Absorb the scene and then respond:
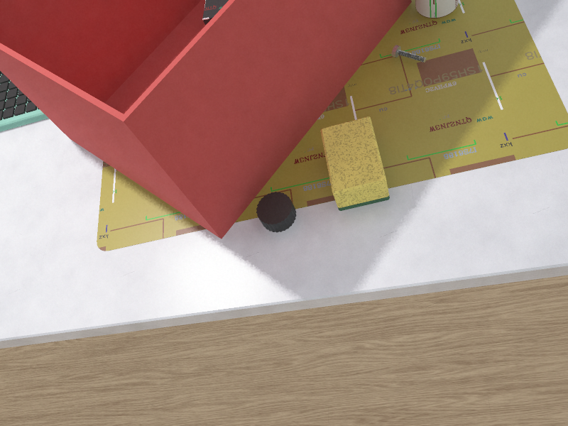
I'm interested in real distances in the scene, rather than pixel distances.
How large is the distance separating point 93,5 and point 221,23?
0.31 m

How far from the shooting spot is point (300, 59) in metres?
0.58

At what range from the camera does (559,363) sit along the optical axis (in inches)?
42.85

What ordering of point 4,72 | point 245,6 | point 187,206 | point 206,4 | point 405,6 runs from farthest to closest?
point 206,4 > point 405,6 > point 4,72 > point 187,206 > point 245,6

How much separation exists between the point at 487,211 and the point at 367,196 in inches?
4.78

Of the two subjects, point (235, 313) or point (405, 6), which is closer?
point (235, 313)

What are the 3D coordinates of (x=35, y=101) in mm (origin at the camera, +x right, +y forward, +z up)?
(-305, 666, 136)

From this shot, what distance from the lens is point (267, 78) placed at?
1.796 ft

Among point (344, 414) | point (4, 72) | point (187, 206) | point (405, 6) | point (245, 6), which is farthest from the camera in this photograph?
point (344, 414)

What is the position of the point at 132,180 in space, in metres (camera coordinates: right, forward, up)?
(-0.193, 0.692, 0.041)

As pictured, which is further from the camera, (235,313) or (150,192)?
(150,192)

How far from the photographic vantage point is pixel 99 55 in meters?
0.73

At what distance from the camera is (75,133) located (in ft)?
2.21

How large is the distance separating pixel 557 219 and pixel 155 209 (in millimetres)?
443

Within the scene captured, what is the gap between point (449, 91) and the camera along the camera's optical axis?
63.0cm

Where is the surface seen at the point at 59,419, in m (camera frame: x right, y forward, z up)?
(-0.541, 1.310, -0.498)

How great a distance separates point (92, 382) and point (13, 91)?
0.80 metres

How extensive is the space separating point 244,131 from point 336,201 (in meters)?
0.12

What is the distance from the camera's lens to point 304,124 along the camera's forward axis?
64.3 centimetres

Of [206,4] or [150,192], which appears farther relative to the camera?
[206,4]

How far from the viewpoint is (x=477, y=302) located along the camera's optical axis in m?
1.19

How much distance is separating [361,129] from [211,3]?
31.6 cm

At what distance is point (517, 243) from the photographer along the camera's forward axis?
527mm
